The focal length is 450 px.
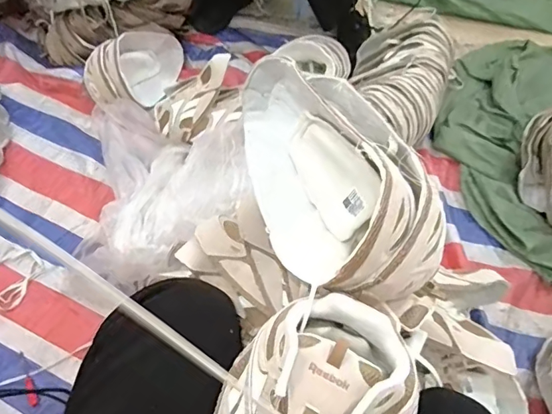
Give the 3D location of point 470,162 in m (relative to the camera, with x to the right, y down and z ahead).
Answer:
(0.431, -0.098, 1.005)

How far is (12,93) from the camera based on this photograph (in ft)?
3.935

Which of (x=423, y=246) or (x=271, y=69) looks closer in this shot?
(x=423, y=246)

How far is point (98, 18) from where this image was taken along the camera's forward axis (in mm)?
1146

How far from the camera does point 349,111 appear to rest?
473 mm

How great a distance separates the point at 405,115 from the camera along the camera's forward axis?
958mm

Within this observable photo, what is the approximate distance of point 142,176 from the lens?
92.5cm

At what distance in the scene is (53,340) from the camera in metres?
0.847

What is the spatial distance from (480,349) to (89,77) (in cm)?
99.5

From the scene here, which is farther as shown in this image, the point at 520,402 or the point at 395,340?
the point at 520,402

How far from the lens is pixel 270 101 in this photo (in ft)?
1.675

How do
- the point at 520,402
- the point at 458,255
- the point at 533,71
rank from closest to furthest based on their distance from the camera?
1. the point at 520,402
2. the point at 458,255
3. the point at 533,71

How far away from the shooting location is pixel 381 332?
0.388 m

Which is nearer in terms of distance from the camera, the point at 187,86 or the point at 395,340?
the point at 395,340

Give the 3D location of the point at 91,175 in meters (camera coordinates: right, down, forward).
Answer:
(-0.418, -0.072, 1.032)

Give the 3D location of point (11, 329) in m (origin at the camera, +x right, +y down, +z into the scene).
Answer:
(-0.495, 0.229, 0.850)

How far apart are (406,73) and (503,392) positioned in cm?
66.4

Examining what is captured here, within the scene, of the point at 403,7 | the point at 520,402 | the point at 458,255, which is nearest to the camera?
the point at 520,402

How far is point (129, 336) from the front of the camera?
0.438 m

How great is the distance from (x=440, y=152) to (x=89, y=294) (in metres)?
0.829

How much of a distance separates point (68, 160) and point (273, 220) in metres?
0.769

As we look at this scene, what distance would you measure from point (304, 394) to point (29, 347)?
68.7cm

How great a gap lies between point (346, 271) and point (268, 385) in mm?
112
